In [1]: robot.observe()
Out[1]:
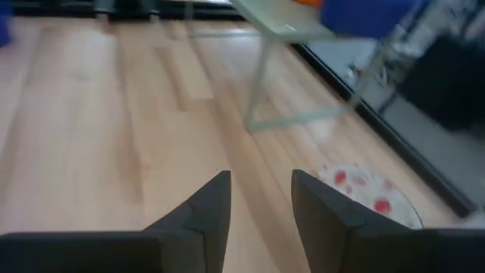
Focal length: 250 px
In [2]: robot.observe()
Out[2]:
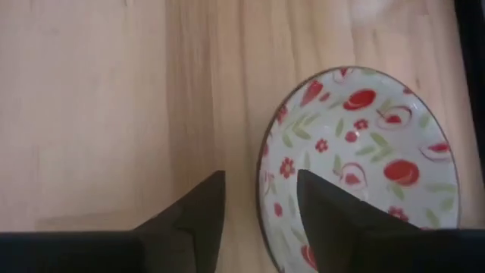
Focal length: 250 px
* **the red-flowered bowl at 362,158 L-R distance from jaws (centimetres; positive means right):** 6.9
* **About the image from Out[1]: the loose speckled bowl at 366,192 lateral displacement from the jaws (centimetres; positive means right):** 13.8
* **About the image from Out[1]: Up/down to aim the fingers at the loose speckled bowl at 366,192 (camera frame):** down
